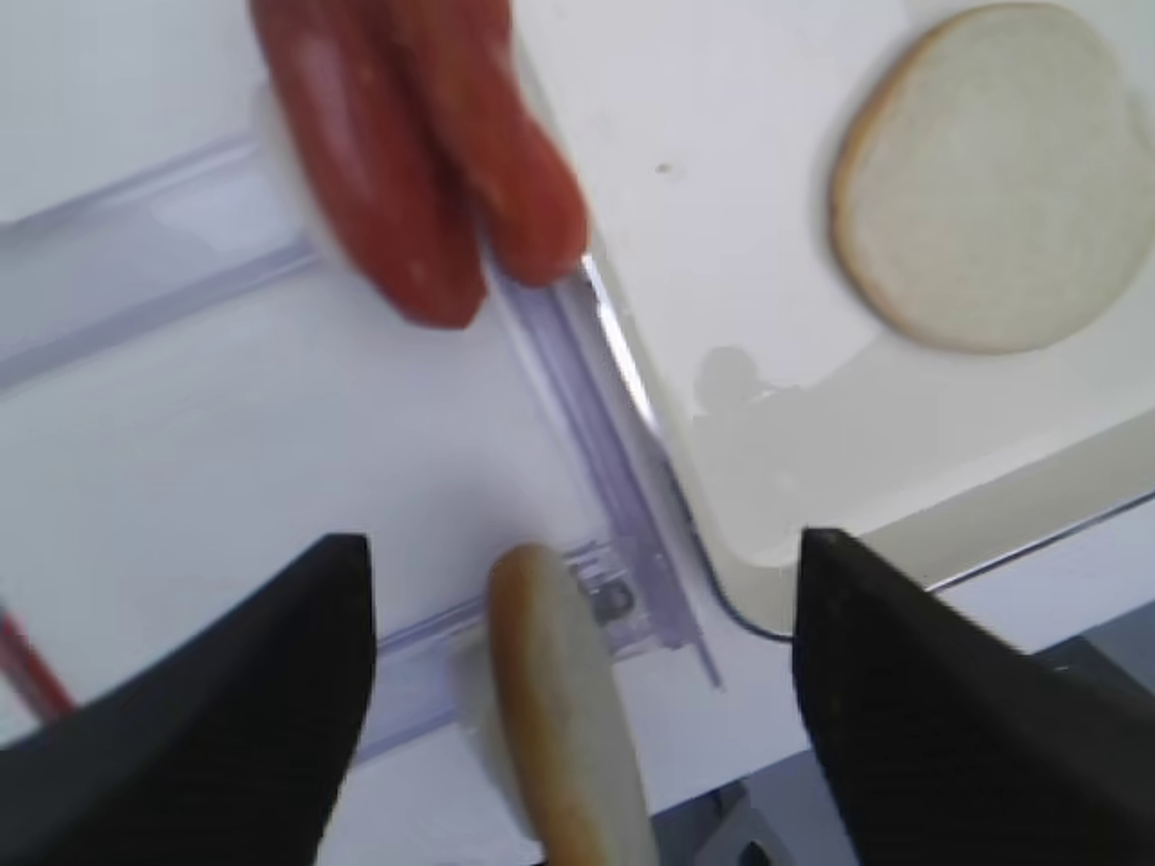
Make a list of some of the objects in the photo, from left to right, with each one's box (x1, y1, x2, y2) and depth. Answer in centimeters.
1. clear plastic container: [0, 139, 716, 760], 24.4 cm
2. red stick: [0, 608, 74, 723], 24.4 cm
3. red sausage: [251, 0, 485, 328], 16.7 cm
4. red sausage: [361, 0, 588, 285], 16.2 cm
5. white plastic tray: [518, 0, 1155, 635], 22.9 cm
6. beige round disc: [832, 4, 1155, 354], 23.6 cm

